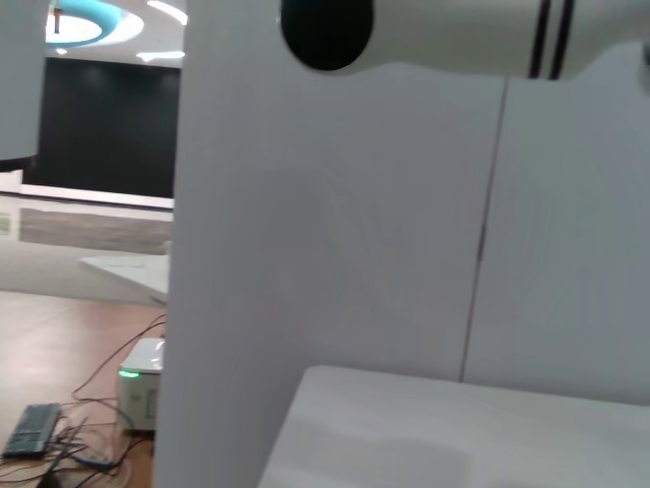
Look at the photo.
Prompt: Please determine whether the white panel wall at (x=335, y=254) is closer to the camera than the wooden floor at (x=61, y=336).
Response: yep

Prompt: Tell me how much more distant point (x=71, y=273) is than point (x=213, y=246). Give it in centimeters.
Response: The gap is 302.8 centimetres.

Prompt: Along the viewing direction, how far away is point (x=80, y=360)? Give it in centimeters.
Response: Point (x=80, y=360) sits about 256.5 centimetres away.

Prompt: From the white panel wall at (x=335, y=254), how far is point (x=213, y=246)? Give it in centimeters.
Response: ~15.5 centimetres

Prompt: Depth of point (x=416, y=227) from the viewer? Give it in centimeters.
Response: Maybe 75.5 centimetres.

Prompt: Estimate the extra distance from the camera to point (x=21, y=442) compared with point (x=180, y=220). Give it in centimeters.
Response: 102.8 centimetres, approximately.

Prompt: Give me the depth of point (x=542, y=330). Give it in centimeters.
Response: Its depth is about 75.6 centimetres.

